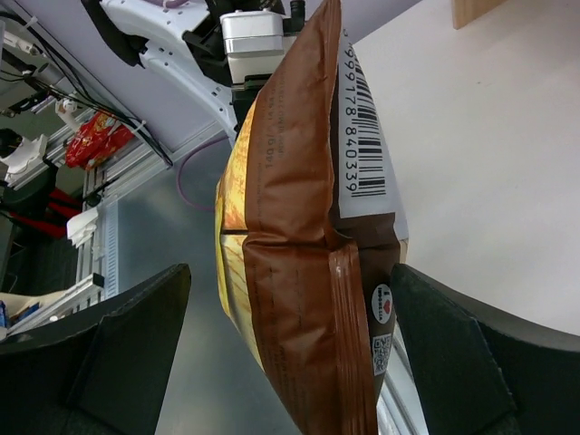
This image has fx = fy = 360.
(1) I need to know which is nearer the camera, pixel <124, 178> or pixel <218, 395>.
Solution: pixel <218, 395>
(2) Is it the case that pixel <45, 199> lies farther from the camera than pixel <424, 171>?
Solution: yes
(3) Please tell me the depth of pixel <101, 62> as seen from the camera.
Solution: 72.9 centimetres
